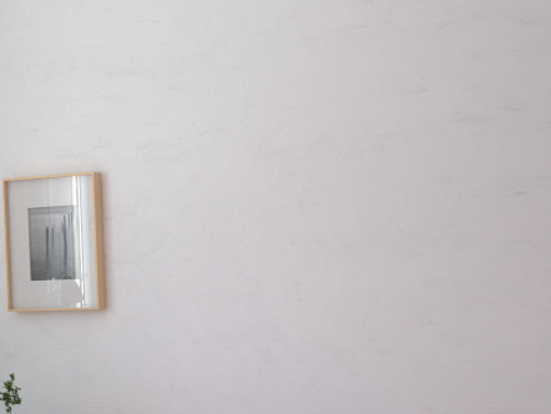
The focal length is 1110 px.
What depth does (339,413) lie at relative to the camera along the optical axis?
3.84 metres

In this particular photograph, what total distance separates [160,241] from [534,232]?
55.7 inches

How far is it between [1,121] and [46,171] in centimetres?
30

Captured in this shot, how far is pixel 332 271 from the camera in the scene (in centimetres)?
389

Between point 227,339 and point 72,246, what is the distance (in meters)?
0.74

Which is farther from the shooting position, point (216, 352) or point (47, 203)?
point (47, 203)

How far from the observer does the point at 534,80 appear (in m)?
3.62

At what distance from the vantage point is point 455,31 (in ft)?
12.3

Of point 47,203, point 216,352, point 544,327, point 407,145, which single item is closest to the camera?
point 544,327

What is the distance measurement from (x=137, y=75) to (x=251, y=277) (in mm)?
896

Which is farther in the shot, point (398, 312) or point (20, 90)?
point (20, 90)

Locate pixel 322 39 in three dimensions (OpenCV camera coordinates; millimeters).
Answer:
(166, -582, 3954)

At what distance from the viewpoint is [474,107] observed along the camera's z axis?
3702 millimetres

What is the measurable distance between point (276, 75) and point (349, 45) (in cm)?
29

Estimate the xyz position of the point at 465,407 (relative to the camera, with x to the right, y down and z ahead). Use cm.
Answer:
(64, 67, 365)

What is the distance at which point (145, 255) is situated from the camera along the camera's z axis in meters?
4.22

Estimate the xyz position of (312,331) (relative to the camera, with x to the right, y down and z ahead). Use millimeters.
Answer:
(131, 440, 3907)

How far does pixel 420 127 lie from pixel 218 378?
117cm

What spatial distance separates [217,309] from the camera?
407 centimetres

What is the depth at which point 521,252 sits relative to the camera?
360 cm

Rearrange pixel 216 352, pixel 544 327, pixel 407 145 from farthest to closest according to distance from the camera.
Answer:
pixel 216 352
pixel 407 145
pixel 544 327

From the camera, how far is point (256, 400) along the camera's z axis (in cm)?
398

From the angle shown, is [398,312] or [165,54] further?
[165,54]
